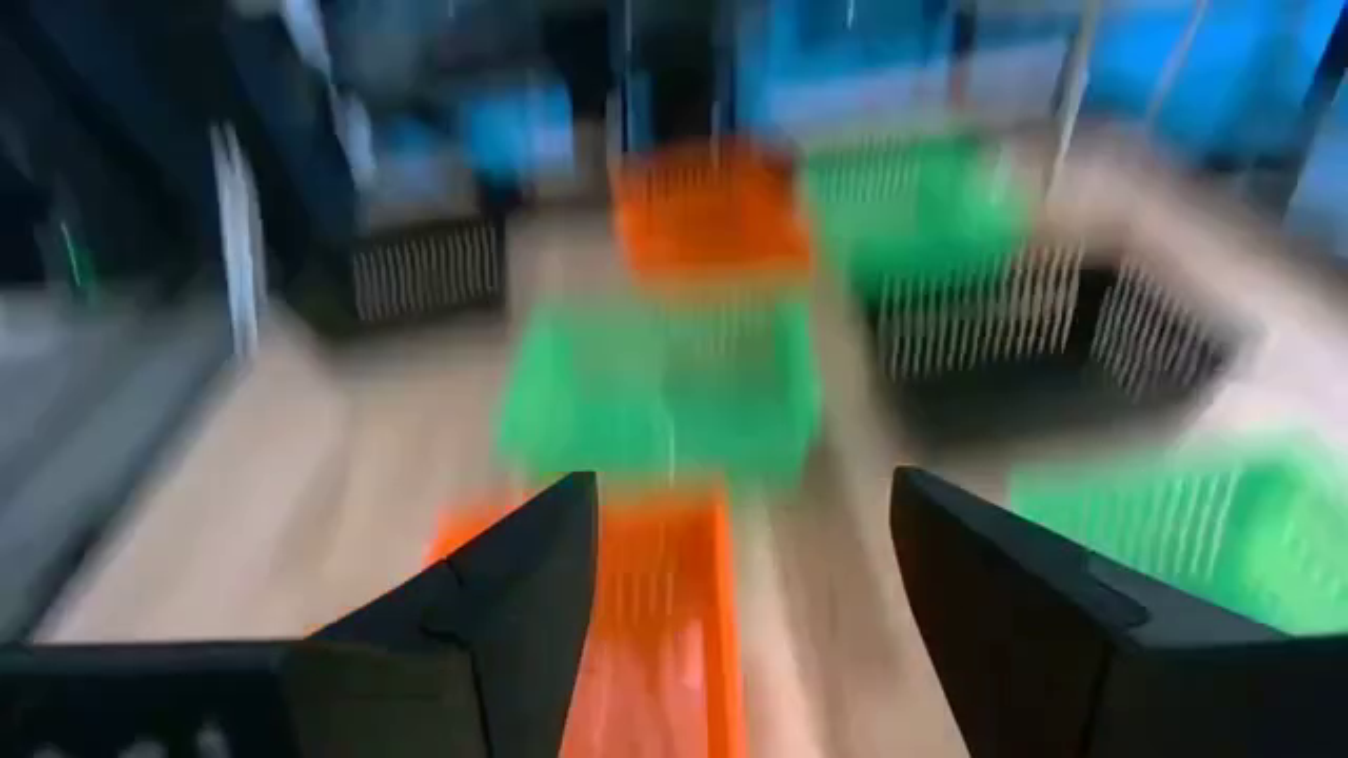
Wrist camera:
Does the black basket at 1041,346 appear to the left or to the right of the green basket at 662,392 in the frame? Right
Given a 5 cm finger opening, is the green basket at 662,392 narrow enough? Return a boolean. False
